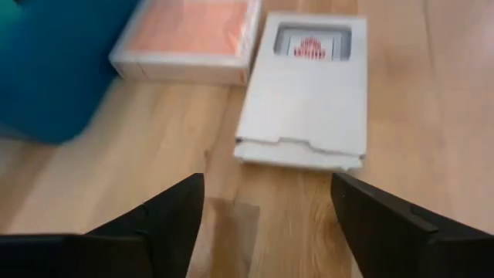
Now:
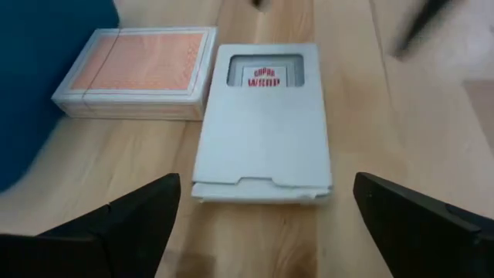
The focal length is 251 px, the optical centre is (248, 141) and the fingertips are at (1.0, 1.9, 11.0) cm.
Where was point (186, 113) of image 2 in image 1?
[232, 78]
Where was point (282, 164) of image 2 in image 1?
[319, 129]
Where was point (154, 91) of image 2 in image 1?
[204, 55]
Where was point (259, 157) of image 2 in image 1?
[299, 121]
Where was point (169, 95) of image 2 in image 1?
[217, 59]
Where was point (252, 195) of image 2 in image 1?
[289, 155]
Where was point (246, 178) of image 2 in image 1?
[285, 139]
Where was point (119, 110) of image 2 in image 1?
[169, 72]
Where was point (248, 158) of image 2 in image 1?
[289, 122]
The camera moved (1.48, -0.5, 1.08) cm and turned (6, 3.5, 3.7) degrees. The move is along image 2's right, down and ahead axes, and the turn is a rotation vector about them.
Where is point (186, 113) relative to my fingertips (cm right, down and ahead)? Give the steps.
In image 1: (232, 78)
Lens distortion: small
Without the rotation = (232, 78) rotated by (-6, -3.5, -3.7) degrees = (214, 107)
Disparity in x = 214 - 186 = 28 px
Pixels from centre = 214 - 248 = -34 px
Depth = (focal length × move right - pixels from centre × move ahead) / disparity = (251 × 1.48 - (-34) × 1.08) / 28 = (371.48 - (-36.72)) / 28 = 408.2 / 28 = 14.6 cm
Right of the camera = (x - centre x) × depth / focal length = (186 - 248) × 14.6 / 251 = -3.6 cm
Down from the camera = (y - centre y) × depth / focal length = (113 - 141) × 14.6 / 251 = -1.6 cm
Offset = (right, down, depth) - fingertips = (-3.6, -1.6, 14.6) - (1.0, 1.9, 11.0) = (-4.6, -3.5, 3.6) cm
Is that point where the fingertips would close? no
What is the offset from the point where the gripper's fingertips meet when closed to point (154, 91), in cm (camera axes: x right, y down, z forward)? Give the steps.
In image 1: (204, 55)
Lens distortion: small
Without the rotation = (204, 55) rotated by (-6, -3.5, -3.7) degrees = (185, 86)
Disparity in x = 185 - 154 = 31 px
Pixels from centre = 185 - 248 = -63 px
Depth = (focal length × move right - pixels from centre × move ahead) / disparity = (251 × 1.48 - (-63) × 1.08) / 31 = (371.48 - (-68.04)) / 31 = 439.52 / 31 = 14.2 cm
Right of the camera = (x - centre x) × depth / focal length = (154 - 248) × 14.2 / 251 = -5.3 cm
Down from the camera = (y - centre y) × depth / focal length = (91 - 141) × 14.2 / 251 = -2.8 cm
Offset = (right, down, depth) - fingertips = (-5.3, -2.8, 14.2) - (1.0, 1.9, 11.0) = (-6.3, -4.7, 3.2) cm
Is that point where the fingertips would close? no
